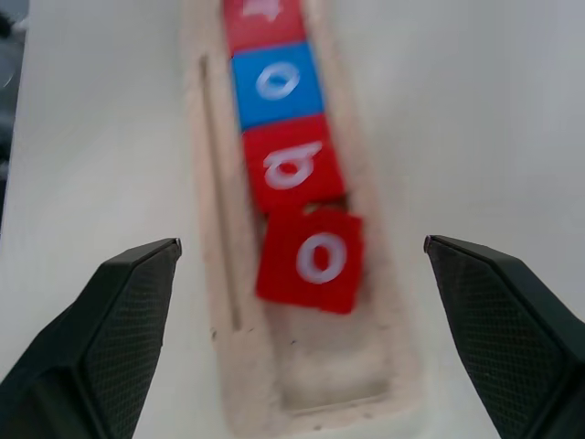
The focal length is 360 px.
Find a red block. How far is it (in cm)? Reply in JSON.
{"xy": [291, 160], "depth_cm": 12.8}
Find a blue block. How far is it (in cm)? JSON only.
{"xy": [277, 82], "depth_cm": 14.0}
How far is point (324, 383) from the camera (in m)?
0.112
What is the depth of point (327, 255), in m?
0.114
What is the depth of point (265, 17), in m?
0.150
